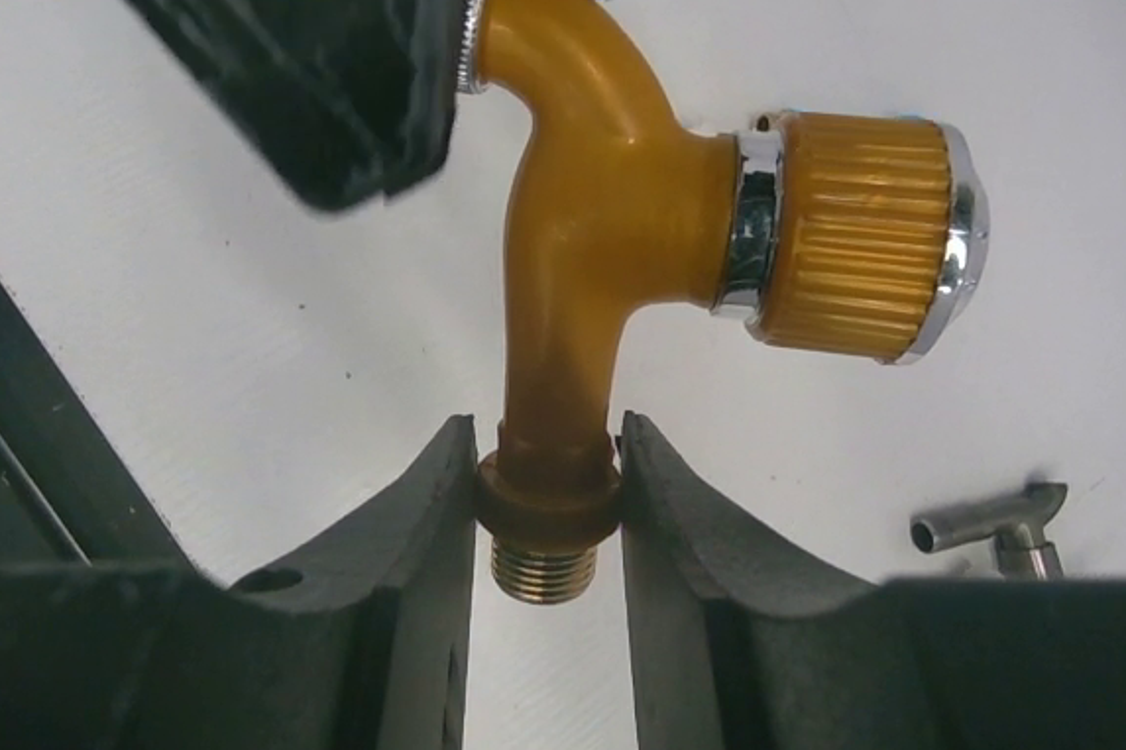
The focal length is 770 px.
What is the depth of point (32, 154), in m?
0.32
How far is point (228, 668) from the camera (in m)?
0.04
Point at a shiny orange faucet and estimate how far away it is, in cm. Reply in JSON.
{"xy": [586, 195], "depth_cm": 11.5}
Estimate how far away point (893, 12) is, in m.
0.45
